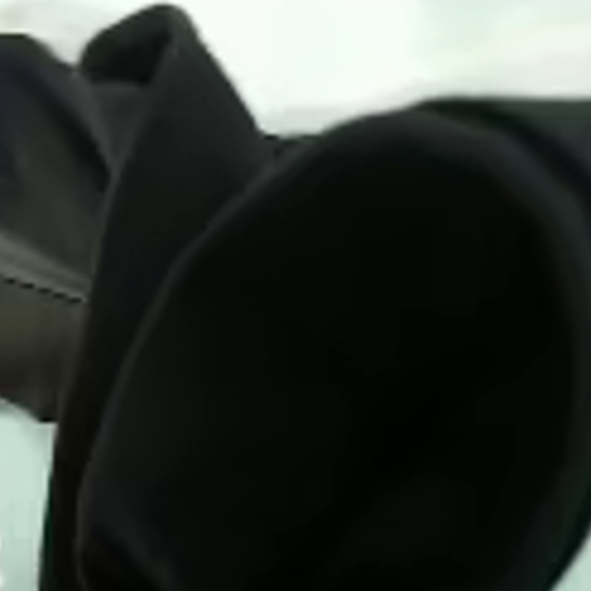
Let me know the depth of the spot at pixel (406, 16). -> 47 cm
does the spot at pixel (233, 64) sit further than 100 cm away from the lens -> no
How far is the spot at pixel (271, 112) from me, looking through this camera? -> 51 cm
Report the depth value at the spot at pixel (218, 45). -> 54 cm
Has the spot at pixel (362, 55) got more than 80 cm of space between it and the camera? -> no
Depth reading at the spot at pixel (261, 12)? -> 52 cm
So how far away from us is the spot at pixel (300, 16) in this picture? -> 51 cm
